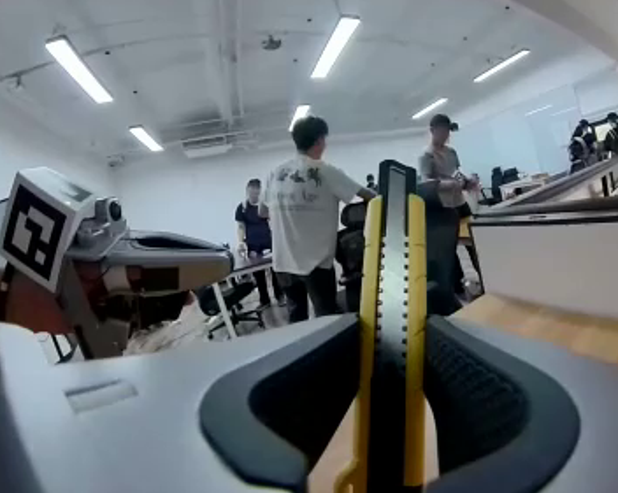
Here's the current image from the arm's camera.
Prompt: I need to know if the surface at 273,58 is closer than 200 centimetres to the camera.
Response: No.

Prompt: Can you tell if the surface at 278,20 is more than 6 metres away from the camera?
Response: No.

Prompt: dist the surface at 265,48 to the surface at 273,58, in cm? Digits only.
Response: 161

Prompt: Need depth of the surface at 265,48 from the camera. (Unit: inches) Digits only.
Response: 90

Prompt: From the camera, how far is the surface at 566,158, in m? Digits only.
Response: 3.10

